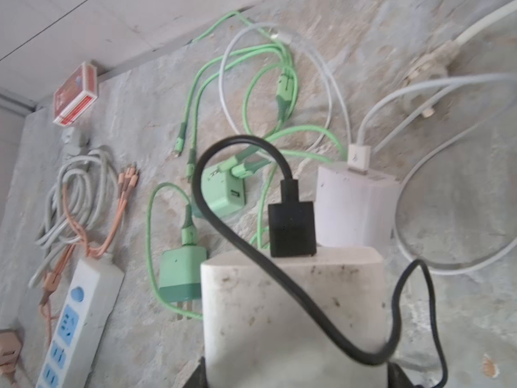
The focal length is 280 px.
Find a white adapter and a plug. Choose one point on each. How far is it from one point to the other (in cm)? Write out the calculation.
White adapter: at (356, 199), depth ≈ 16.6 cm
Plug: at (291, 216), depth ≈ 8.7 cm
Difference across the image ≈ 3.6 cm
Depth difference = 16.6 - 8.7 = 7.9 cm
Total distance = √(difference across the image² + depth difference²) = √(3.6² + 7.9²) = 8.7 cm
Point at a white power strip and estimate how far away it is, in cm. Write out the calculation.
Pixel: (97, 276)
Edge pixels: (50, 343), (93, 358)
Apparent size = √((93 - 50)² + (358 - 343)²) = 46 px
Actual size ≈ 5.5 cm
Depth = focal length × actual size / apparent size = 280 × 5.5 / 46 = 33.5 cm
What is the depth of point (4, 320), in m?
0.46
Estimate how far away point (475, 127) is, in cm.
19.2
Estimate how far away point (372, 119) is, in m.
0.23
